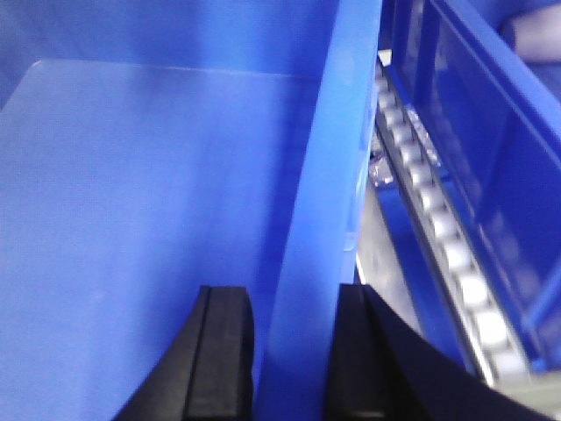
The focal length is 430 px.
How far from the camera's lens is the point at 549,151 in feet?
0.88

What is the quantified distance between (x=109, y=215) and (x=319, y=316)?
0.813ft

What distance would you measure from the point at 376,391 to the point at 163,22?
330 millimetres

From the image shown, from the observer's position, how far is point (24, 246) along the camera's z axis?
1.005ft

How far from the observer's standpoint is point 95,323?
10.79 inches

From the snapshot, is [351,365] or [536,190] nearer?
[351,365]

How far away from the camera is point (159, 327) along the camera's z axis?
26.9 centimetres

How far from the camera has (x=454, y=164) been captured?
45.2 centimetres

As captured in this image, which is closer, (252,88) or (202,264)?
(202,264)

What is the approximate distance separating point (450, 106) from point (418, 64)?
9.3cm

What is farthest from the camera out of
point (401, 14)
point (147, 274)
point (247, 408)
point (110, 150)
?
point (401, 14)

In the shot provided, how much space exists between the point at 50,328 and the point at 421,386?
0.892ft

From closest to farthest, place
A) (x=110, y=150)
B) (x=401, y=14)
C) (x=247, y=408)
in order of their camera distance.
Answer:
(x=247, y=408) → (x=110, y=150) → (x=401, y=14)

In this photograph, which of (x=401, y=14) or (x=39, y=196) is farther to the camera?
(x=401, y=14)

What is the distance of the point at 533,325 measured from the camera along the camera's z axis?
345 millimetres

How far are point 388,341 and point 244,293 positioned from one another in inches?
1.32

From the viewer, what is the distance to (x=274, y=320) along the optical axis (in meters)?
0.11

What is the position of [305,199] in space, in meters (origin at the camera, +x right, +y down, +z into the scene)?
(0.008, 0.001, 0.140)

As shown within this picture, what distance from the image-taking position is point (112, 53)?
1.228ft

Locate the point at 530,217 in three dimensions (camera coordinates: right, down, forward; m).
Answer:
(0.186, 0.016, 0.322)

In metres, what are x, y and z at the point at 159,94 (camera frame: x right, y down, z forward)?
(-0.100, -0.085, 0.361)

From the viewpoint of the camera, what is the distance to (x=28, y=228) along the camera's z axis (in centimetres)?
31.2

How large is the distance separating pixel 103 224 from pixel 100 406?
0.388 ft
